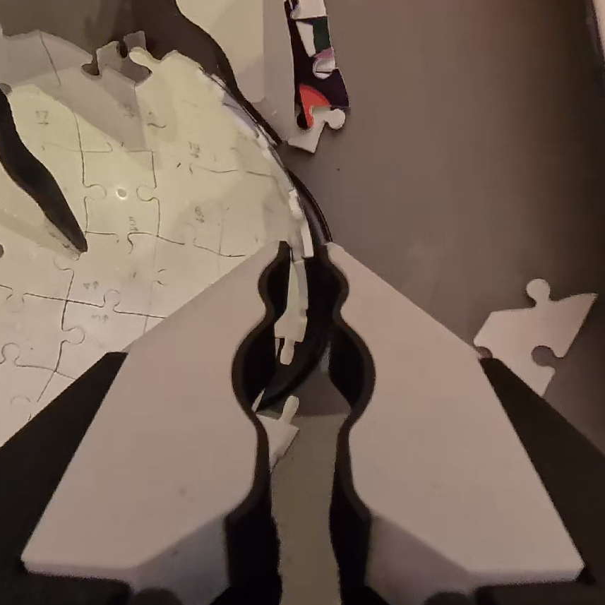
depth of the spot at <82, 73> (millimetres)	160
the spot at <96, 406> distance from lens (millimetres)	84
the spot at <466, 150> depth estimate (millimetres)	155
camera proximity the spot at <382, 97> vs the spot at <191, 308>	spot at <191, 308>
